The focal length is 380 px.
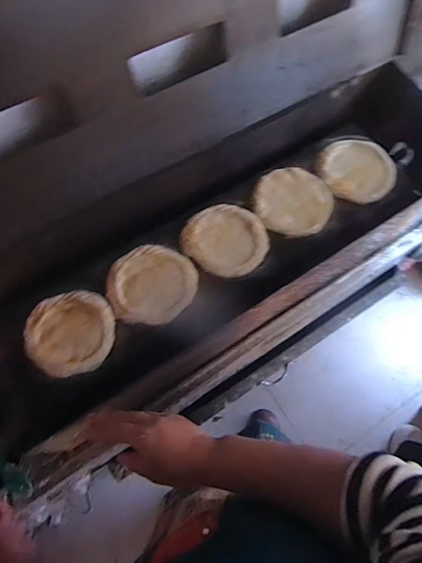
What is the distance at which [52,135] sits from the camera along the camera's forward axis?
0.532 metres

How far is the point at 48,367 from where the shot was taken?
0.574 m

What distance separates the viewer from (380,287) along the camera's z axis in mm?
919

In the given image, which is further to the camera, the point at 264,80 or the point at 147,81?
the point at 264,80

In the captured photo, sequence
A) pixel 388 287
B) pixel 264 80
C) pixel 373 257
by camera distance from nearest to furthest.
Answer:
pixel 264 80 < pixel 373 257 < pixel 388 287

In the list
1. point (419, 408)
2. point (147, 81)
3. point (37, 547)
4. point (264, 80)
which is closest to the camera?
point (147, 81)

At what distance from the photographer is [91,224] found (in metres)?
0.634

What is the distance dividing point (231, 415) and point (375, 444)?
0.503 m

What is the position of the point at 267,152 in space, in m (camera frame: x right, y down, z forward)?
(0.111, -0.252, 0.755)

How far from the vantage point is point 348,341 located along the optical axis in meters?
1.436

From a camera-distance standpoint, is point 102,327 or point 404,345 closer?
point 102,327

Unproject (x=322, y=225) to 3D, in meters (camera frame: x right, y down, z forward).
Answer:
(0.200, -0.100, 0.690)

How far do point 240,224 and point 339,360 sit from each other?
923mm

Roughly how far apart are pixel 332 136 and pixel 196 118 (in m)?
0.334

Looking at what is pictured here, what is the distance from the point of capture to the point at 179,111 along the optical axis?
611 mm

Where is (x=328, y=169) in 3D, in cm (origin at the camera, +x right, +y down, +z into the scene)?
(22.5, -21.4, 73.5)

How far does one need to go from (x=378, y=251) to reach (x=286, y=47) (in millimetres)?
441

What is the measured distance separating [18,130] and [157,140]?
0.675 ft

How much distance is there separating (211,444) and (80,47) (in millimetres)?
500

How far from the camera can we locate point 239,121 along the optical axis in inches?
26.38

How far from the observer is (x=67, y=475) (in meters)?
0.643

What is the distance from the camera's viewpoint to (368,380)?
4.548 feet

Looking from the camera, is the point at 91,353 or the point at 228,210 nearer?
the point at 91,353
